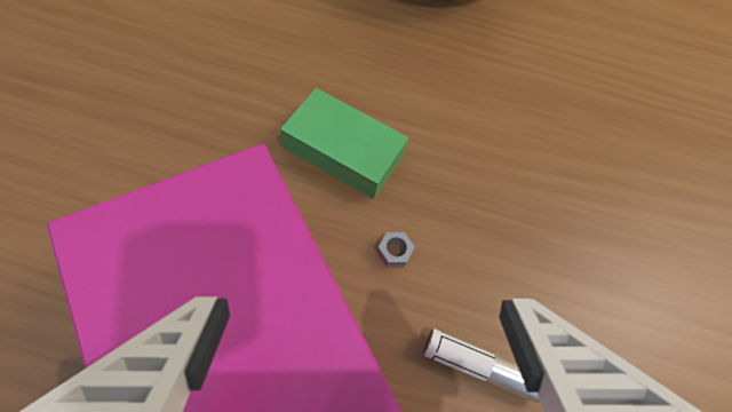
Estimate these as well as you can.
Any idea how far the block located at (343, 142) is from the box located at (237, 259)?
Just about 8.1 cm.

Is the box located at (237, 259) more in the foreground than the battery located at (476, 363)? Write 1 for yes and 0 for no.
1

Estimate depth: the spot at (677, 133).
23.1 cm or so.

